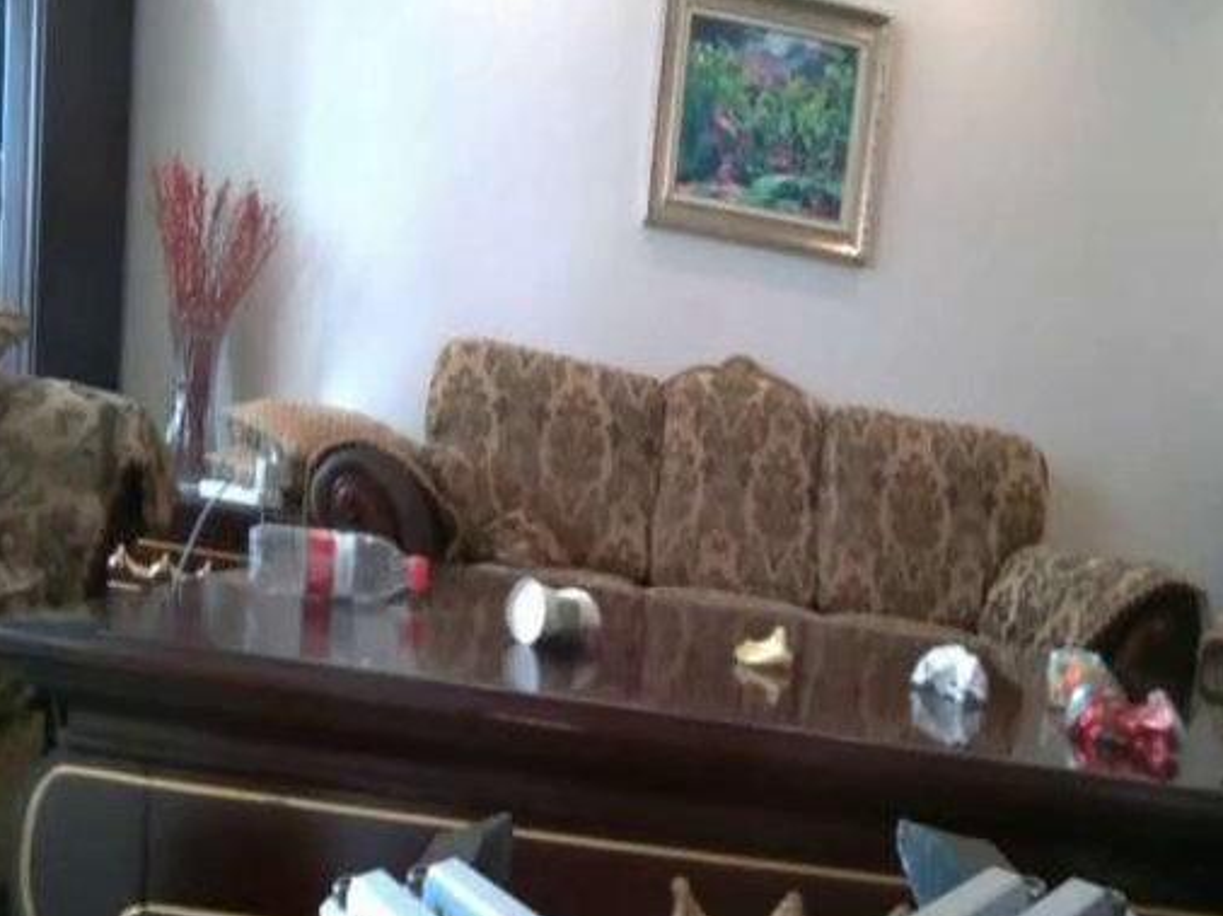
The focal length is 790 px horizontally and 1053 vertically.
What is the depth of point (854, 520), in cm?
251.3
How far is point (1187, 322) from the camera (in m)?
2.863
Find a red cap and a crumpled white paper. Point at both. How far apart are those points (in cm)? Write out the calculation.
Red cap: at (419, 574), depth ≈ 99.8 cm
Crumpled white paper: at (951, 675), depth ≈ 96.8 cm
Offset in the image plane ≈ 67.3 cm
Depth offset = 99.8 - 96.8 = 3.0 cm
Distance = √(offset in the image plane² + depth offset²) = √(67.3² + 3.0²) = 67.4 cm
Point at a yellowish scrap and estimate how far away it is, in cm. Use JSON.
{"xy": [764, 646], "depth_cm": 97.5}
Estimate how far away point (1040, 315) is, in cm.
284.5
